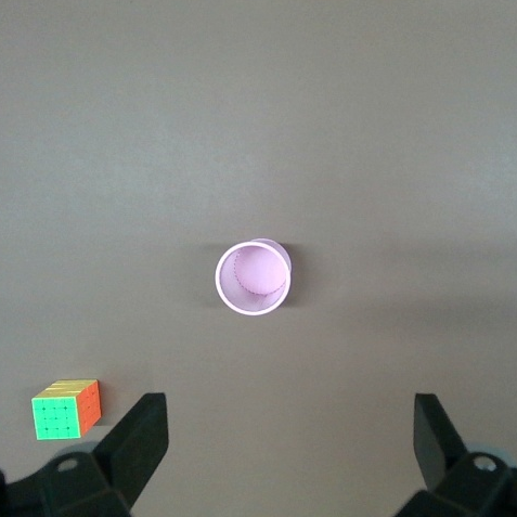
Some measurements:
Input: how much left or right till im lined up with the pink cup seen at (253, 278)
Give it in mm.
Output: 81 millimeters left.
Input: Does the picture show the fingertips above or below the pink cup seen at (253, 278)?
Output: Below.
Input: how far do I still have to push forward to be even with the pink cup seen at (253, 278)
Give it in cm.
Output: 43.3 centimeters.
